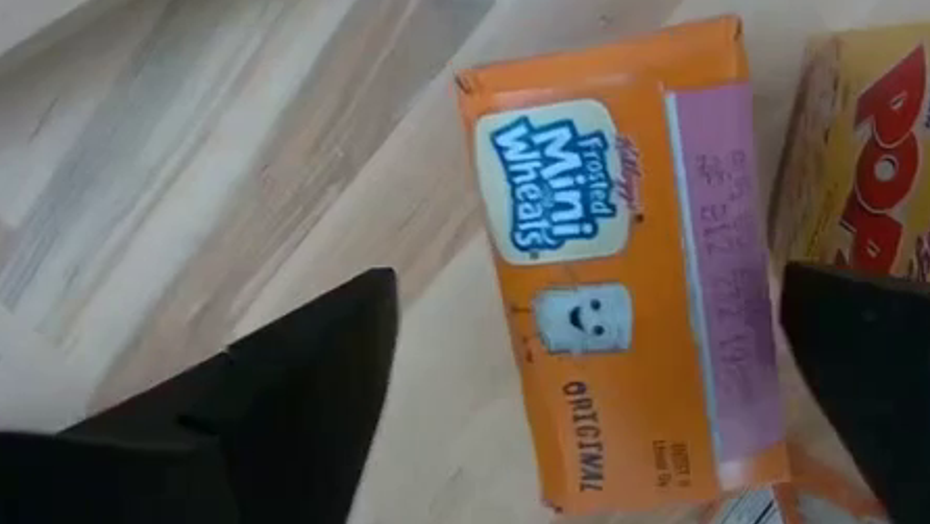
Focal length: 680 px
[INFO] the orange cereal box at pixel column 609, row 128 overall length: 68 mm
[INFO] the orange cereal box at pixel column 609, row 128 measured width: 38 mm
[INFO] lens-to-orange cereal box at pixel column 609, row 128 distance: 95 mm
